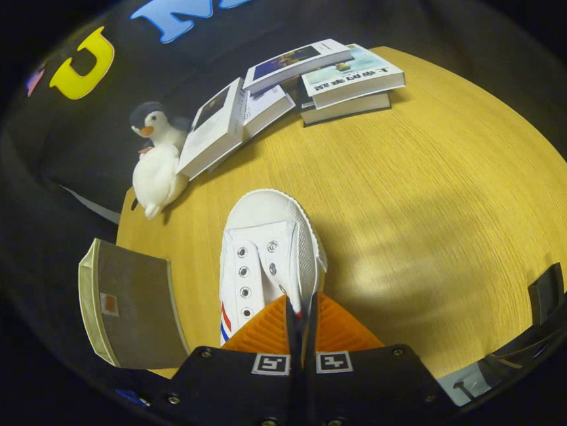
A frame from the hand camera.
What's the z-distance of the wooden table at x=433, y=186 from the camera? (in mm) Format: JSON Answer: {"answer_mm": 220}
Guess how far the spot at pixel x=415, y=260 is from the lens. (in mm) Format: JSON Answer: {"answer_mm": 203}
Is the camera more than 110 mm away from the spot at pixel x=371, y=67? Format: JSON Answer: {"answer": true}
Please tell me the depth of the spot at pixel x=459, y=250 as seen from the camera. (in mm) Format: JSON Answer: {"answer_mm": 179}
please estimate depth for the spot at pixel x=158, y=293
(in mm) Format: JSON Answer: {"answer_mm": 341}
